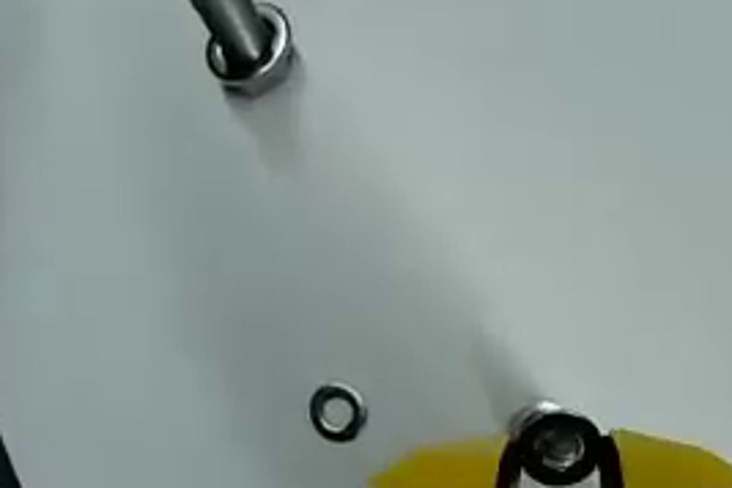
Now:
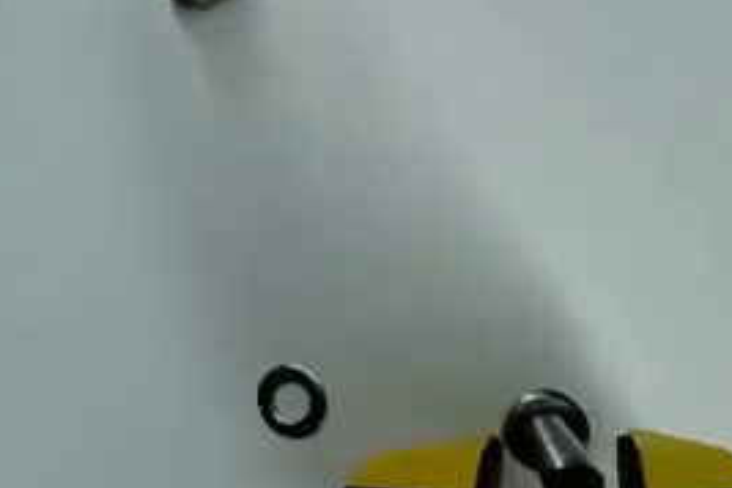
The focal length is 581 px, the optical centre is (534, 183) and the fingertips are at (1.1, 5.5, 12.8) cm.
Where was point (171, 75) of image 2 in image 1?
[219, 150]
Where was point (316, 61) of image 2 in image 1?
[349, 145]
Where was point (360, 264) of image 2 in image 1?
[387, 304]
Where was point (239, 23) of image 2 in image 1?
[283, 111]
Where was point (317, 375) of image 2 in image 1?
[356, 391]
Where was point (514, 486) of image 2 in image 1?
[527, 487]
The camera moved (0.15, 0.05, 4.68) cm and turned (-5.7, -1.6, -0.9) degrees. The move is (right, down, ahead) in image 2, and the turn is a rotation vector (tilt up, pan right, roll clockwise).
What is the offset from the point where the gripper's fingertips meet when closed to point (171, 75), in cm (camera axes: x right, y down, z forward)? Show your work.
Same point in image 1: (219, 150)
Lens distortion: too large to triangulate
Depth by eye ≈ 15.5 cm
Right of the camera ≈ -11.5 cm
Down from the camera ≈ -3.4 cm
From the fingertips = (right, down, depth) − fingertips = (-11.5, -3.4, 15.5) − (1.1, 5.5, 12.8) = (-12.6, -8.9, 2.7) cm
Between the fingers? no
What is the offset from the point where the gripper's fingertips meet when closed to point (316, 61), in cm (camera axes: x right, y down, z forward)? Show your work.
Same point in image 1: (349, 145)
Lens distortion: too large to triangulate
Depth by eye ≈ 15.9 cm
Right of the camera ≈ -6.4 cm
Down from the camera ≈ -3.6 cm
From the fingertips = (right, down, depth) − fingertips = (-6.4, -3.6, 15.9) − (1.1, 5.5, 12.8) = (-7.5, -9.1, 3.1) cm
Between the fingers? no
